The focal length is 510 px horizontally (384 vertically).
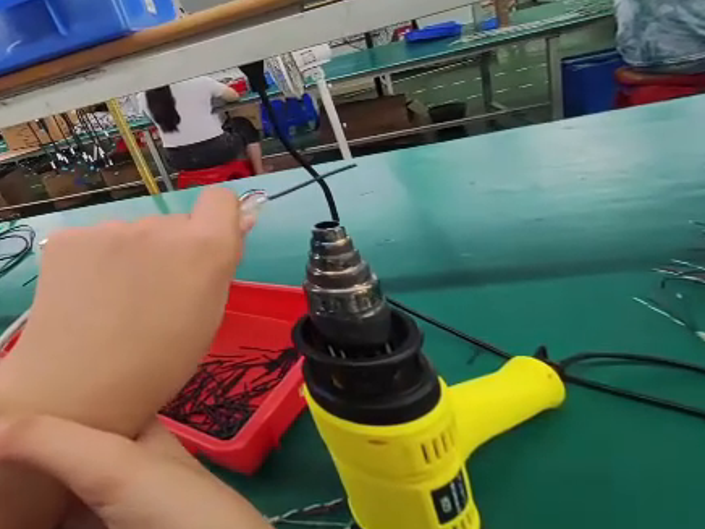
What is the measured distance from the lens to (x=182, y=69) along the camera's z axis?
1.124 ft

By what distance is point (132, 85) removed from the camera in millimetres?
344

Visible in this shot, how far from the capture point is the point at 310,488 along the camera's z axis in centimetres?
47.0

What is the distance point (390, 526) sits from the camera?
0.374 metres

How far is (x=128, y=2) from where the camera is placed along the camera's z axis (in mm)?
317

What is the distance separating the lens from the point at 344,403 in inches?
11.80

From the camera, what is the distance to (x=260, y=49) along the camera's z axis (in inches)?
13.59

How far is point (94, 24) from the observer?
30.2cm

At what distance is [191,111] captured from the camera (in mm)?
2433
